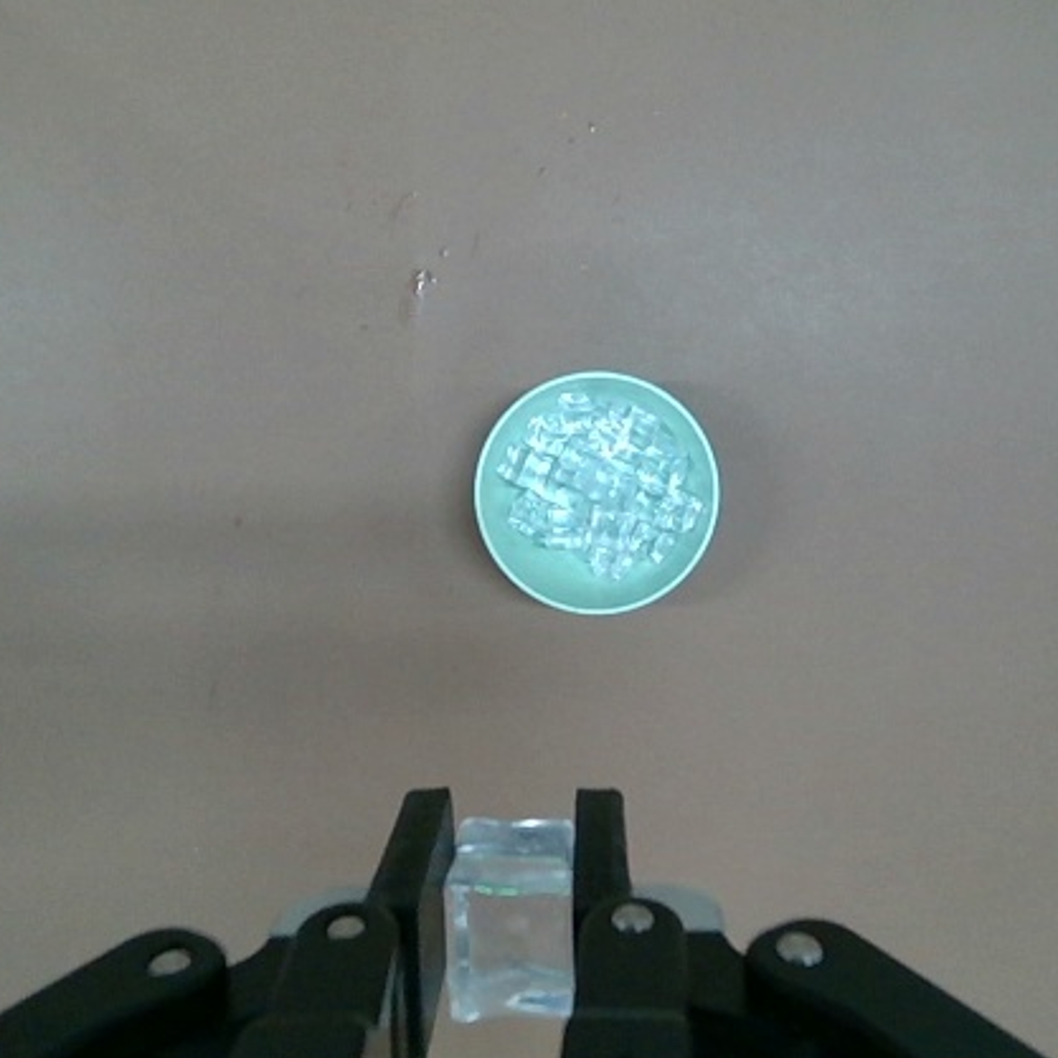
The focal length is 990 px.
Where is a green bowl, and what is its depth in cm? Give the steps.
Pixel: (551, 577)
Opposite edges: (475, 492), (719, 492)
Span in the image = 719 − 475 = 244 px
Actual span ≈ 13.8 cm
Depth = focal length × actual span ÷ span in the image = 990 × 13.8 ÷ 244 = 56.0 cm
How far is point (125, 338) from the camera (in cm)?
58.7
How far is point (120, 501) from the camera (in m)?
0.598
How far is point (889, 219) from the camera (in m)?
0.573
